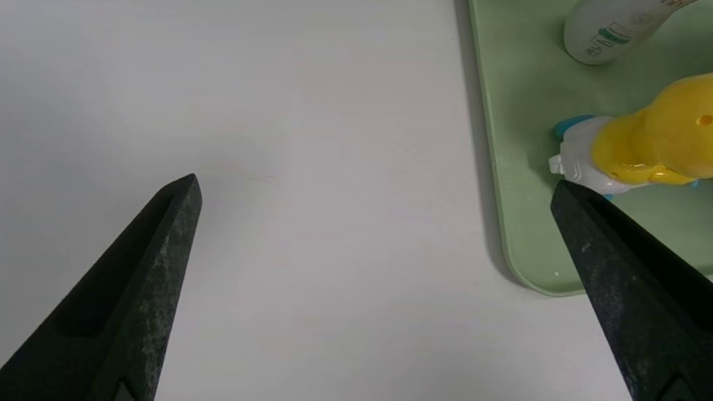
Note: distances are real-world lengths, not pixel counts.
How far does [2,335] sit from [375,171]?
251 mm

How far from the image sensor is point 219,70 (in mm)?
311

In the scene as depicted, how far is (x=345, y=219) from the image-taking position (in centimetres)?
30.7

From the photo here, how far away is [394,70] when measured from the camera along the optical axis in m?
0.32

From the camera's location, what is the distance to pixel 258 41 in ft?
1.04

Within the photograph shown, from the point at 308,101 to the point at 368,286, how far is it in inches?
5.00

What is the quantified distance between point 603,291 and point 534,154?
23.7 centimetres

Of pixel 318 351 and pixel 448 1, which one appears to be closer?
pixel 318 351

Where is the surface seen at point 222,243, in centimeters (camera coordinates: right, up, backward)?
(-8.5, -2.7, -29.6)

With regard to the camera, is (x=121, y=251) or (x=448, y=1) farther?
(x=448, y=1)

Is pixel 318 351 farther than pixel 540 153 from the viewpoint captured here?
No

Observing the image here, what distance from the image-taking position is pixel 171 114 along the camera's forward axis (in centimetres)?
30.4

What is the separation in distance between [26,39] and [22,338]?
0.19 m

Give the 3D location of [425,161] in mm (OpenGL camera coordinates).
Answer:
(46, 26, -318)

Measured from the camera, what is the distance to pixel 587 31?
310mm

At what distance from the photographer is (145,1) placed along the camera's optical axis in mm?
311

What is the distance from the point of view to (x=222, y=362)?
0.942 ft
